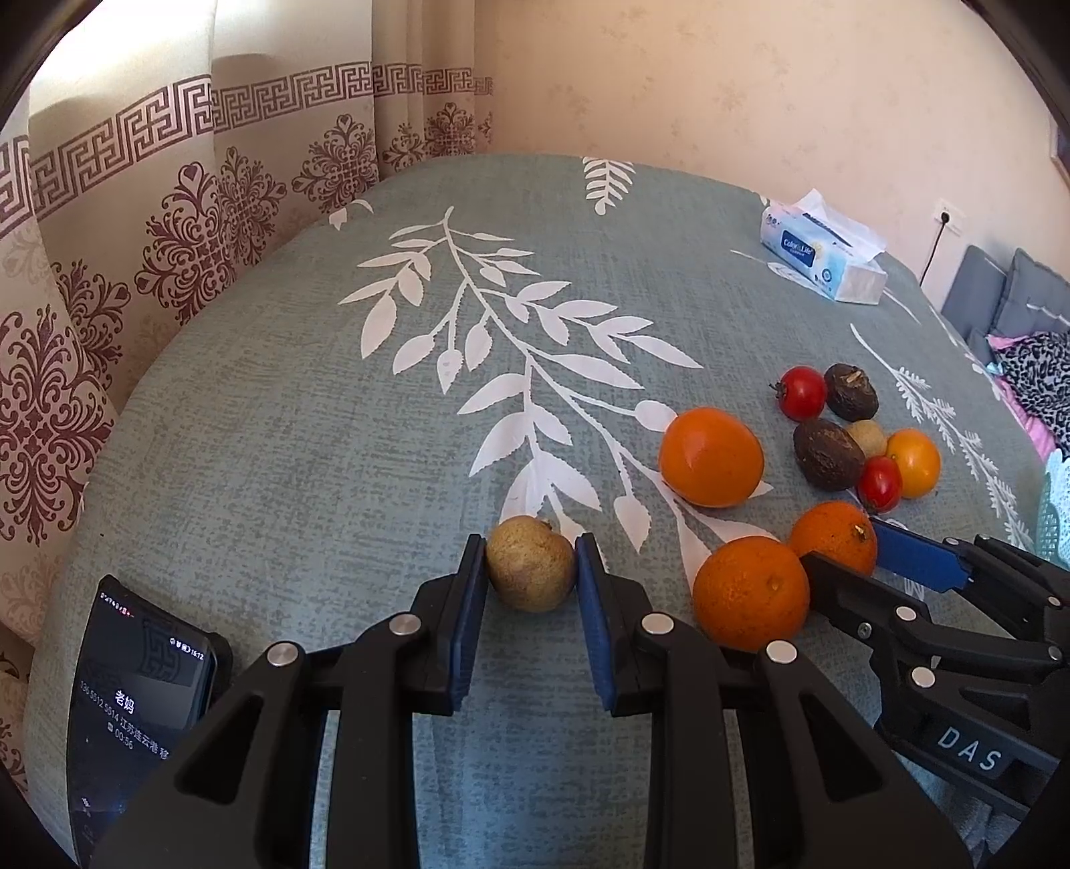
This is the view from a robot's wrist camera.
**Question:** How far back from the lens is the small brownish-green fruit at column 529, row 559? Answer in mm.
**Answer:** 106 millimeters.

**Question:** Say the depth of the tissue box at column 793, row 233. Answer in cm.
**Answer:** 30.6 centimeters.

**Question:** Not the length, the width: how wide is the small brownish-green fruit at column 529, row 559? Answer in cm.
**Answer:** 2.4 centimeters.

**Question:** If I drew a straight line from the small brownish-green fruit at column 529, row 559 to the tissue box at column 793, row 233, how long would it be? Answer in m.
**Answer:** 0.404 meters.

